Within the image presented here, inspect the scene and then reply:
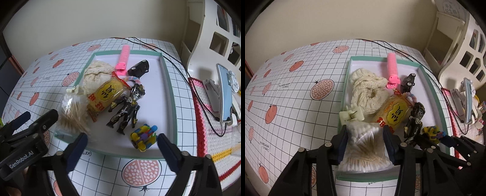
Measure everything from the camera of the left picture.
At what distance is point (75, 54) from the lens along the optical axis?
386mm

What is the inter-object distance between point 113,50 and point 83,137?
27.9 cm

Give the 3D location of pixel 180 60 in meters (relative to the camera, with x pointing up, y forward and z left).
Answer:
(0.145, 0.274, -0.217)

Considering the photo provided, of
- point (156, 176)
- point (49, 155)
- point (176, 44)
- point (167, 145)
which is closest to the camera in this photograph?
point (167, 145)

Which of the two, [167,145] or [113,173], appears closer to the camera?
[167,145]

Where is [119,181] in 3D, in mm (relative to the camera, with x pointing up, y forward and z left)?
(-140, 113, 2)

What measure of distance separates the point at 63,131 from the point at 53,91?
0.193 meters

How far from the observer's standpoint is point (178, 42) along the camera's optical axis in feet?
1.264

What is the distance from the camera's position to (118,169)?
0.415 feet

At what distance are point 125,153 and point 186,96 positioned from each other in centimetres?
19.0

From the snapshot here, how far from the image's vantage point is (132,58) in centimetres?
28.6

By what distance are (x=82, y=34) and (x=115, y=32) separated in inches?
8.23

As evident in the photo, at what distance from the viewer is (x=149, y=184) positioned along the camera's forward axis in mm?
104

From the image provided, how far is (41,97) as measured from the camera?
25.7cm

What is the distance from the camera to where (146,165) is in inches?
4.90

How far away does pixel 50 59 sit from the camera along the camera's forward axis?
0.444m

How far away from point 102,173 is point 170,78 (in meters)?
0.275

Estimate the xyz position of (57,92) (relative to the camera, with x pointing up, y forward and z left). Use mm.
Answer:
(23, 252, 200)

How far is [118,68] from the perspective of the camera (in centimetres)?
21.9

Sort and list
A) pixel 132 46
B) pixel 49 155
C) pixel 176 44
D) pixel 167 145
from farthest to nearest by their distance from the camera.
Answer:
pixel 176 44
pixel 132 46
pixel 49 155
pixel 167 145

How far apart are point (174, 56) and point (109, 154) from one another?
0.372 meters

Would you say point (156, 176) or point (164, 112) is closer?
point (156, 176)

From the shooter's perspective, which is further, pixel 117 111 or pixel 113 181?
pixel 117 111
